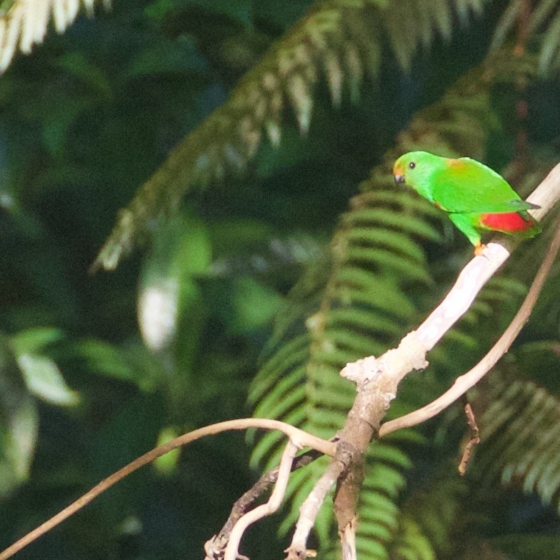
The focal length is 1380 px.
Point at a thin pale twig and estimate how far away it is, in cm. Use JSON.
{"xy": [500, 342], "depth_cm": 98.3}
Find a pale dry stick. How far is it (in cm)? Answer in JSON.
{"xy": [548, 193], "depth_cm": 99.3}
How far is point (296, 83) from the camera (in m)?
1.652
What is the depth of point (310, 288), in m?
1.641
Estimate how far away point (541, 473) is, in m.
1.650
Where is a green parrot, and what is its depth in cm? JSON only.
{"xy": [468, 194], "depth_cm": 111.9}
